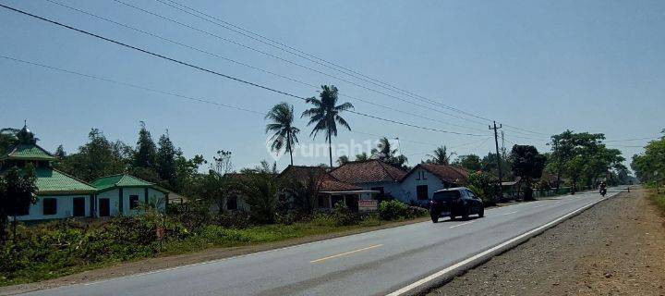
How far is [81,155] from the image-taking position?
2904 inches

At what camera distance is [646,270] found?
31.5 ft

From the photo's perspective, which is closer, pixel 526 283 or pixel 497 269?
pixel 526 283

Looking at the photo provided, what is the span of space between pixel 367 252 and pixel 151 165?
216 feet

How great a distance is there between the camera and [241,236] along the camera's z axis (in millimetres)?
22016

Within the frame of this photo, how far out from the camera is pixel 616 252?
12008 mm

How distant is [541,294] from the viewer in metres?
7.71

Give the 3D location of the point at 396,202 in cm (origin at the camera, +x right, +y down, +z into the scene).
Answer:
(432, 364, 3325)

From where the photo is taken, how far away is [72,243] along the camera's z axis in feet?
57.7

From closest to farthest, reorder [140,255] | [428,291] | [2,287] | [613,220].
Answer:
[428,291] → [2,287] → [140,255] → [613,220]

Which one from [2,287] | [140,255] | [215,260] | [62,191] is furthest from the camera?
[62,191]

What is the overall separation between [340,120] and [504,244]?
158 feet

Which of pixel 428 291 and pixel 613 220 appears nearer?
pixel 428 291

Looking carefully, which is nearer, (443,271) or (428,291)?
(428,291)

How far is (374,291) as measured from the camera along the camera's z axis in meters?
8.30

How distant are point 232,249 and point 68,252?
5.38 meters

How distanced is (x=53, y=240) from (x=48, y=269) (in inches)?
148

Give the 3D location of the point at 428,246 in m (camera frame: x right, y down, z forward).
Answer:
(2.80, 2.88, 14.47)

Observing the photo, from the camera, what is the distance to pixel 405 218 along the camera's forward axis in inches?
1294

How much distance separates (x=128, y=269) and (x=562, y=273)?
11.0 meters

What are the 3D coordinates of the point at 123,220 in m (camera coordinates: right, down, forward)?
(-9.24, 3.20, 21.81)

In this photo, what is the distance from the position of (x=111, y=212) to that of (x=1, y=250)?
32.6 meters

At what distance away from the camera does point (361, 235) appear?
20734 mm
